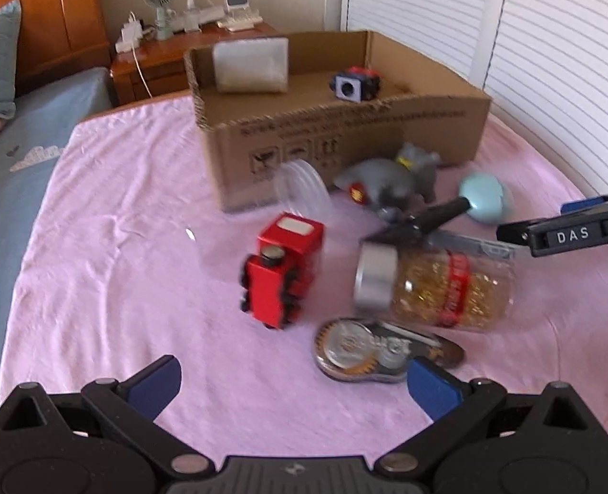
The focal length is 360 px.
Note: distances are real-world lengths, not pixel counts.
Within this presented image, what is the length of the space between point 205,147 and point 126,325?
0.127m

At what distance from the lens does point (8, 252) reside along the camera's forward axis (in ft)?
1.155

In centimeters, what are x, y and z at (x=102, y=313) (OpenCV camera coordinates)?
(-13.5, 4.2, 20.7)

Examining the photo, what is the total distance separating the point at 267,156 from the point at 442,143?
0.156 meters

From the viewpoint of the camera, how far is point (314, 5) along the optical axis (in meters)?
1.133

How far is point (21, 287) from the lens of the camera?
0.219 m

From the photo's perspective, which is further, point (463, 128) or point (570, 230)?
point (463, 128)

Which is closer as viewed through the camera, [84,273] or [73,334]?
[73,334]

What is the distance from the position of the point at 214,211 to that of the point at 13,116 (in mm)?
814

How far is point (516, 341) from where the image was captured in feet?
0.640

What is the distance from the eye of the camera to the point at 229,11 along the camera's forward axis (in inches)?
35.14

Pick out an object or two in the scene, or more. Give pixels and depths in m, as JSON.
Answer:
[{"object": "red train", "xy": [282, 270], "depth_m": 0.172}]

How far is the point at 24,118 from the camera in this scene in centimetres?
63.0

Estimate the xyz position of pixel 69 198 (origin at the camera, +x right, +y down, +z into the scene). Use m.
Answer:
(-0.226, -0.052, 0.289)

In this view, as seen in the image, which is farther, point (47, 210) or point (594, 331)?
point (47, 210)

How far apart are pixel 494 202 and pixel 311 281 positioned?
6.67 inches

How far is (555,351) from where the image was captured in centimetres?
18.8

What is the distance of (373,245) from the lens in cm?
19.4
